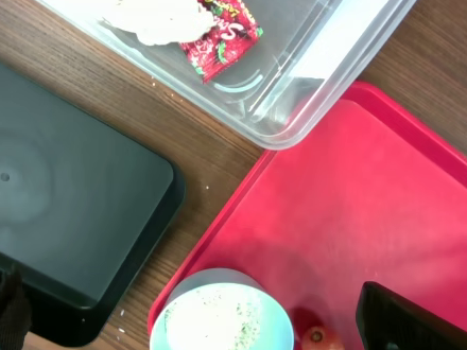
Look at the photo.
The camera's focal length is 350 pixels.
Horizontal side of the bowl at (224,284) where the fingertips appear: left
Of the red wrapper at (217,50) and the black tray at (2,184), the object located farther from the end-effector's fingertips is the black tray.
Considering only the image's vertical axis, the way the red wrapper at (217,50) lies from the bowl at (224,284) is up.
